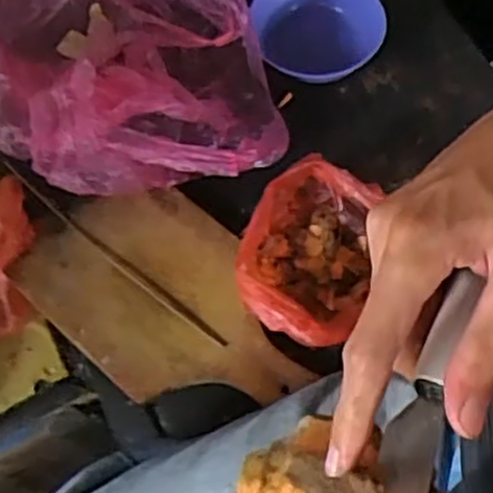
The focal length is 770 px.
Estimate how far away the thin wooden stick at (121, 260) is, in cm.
71.7
